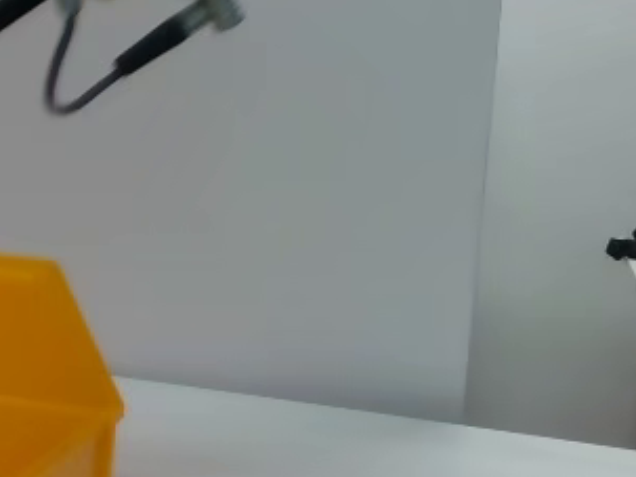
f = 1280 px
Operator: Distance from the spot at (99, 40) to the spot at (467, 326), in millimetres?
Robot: 306 millimeters
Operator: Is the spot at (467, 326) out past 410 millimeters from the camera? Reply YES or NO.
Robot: YES
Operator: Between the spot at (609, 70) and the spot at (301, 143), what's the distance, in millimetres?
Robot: 2093 millimeters
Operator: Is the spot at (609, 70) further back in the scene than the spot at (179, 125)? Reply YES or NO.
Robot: YES
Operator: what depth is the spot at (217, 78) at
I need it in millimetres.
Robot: 833 millimeters
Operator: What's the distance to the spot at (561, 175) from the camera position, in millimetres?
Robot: 2855 millimeters
